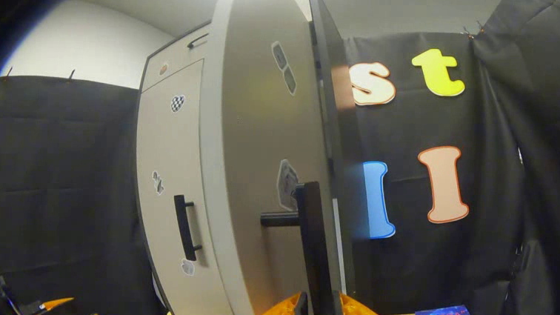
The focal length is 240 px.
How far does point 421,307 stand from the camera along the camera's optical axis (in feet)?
1.894

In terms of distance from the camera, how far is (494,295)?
17.22 inches

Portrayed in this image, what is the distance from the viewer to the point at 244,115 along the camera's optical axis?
0.536 feet

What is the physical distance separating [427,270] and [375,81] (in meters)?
0.801

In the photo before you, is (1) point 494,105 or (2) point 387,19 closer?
(1) point 494,105

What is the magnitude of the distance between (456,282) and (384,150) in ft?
2.017

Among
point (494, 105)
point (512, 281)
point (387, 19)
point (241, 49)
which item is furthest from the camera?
point (387, 19)

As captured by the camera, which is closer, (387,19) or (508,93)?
(508,93)

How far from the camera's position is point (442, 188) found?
0.650m

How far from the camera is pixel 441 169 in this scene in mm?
662

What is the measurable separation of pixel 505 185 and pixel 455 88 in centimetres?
45.4

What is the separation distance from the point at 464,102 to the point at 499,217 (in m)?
0.505

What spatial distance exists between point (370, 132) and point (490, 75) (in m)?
0.585

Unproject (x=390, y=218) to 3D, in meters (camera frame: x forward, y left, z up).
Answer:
(0.687, -0.356, -0.219)

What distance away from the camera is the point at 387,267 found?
65.3 cm

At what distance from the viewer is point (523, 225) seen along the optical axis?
18.28 inches

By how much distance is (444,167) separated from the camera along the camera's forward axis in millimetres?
660

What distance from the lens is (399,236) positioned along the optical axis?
0.664 meters

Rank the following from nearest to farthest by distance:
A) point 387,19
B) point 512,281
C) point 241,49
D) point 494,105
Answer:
1. point 241,49
2. point 512,281
3. point 494,105
4. point 387,19

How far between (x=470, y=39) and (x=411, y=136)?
649 millimetres

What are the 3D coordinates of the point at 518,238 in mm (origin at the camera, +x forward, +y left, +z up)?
(473, -841, -286)

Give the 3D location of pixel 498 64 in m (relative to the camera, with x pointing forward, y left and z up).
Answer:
(0.525, -0.744, 0.443)
